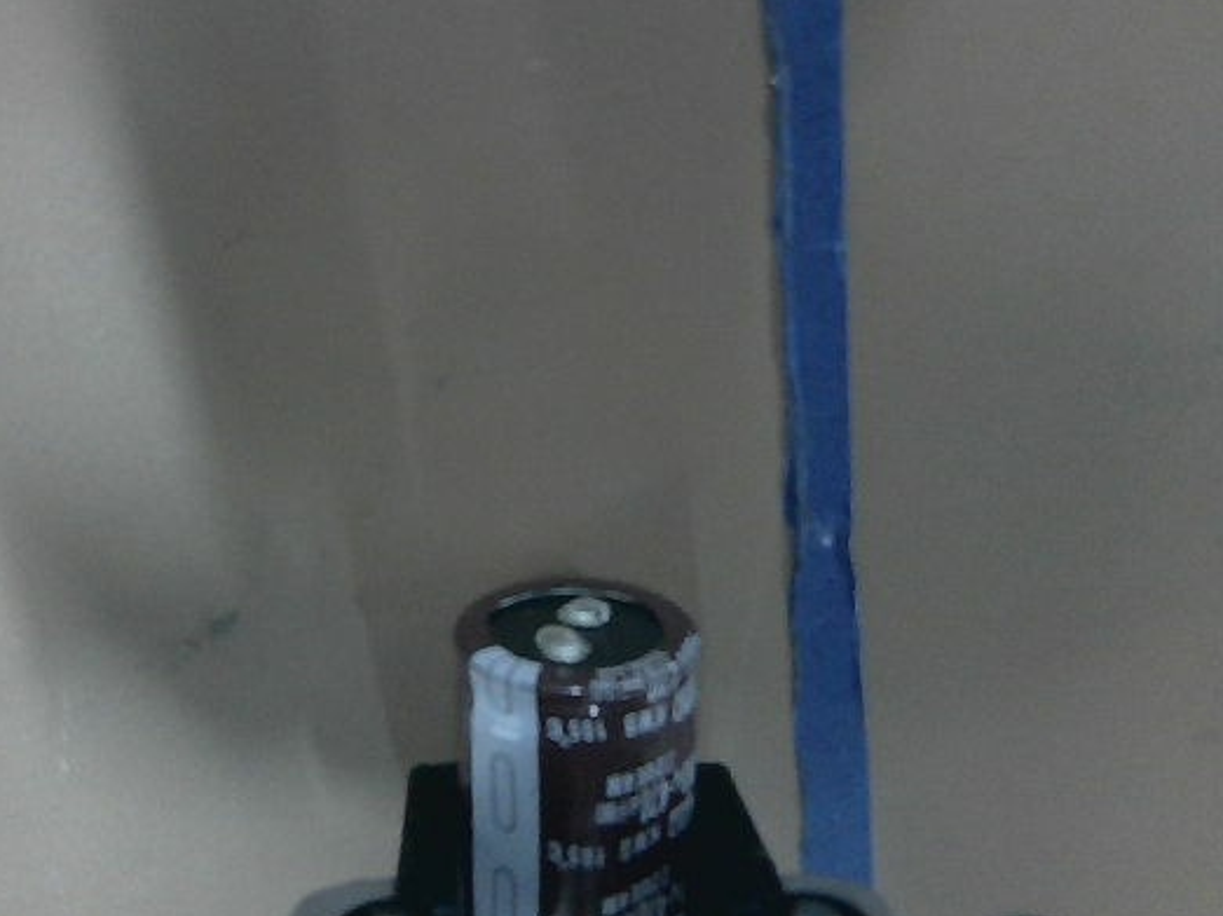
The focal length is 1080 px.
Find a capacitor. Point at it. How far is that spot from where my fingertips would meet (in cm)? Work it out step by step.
Where the fingertips would meet: pixel (565, 833), depth ≈ 16.0 cm
Capacitor: pixel (582, 692), depth ≈ 12.6 cm
Forward = object depth - fingertip depth = 12.6 - 16.0 = -3.4 cm
Right of the fingertips ≈ -0.1 cm
Down from the fingertips ≈ -2.9 cm
Straight-line distance = sqrt(forward^2 + right^2 + down^2) = sqrt((-3.4)^2 + (-0.1)^2 + (-2.9)^2) = 4.5 cm
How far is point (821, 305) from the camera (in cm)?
14.3
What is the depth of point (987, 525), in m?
0.154
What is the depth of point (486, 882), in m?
0.134
